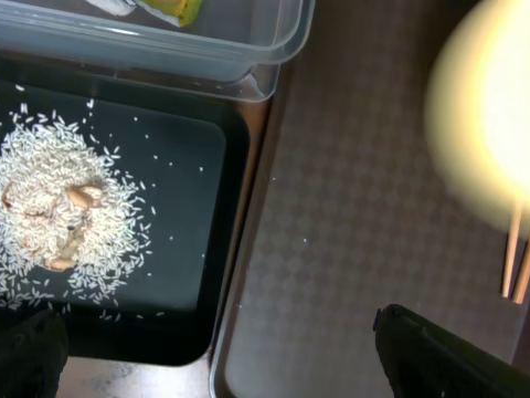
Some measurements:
How much should the claw move across and up or down to aim at the black tray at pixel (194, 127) (inches)? Return JSON. Positive means left and up.
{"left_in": 0.7, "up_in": 0.0}
Does the TCP fall short of the black tray after 3.9 inches along its heading? Return JSON.
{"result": true}
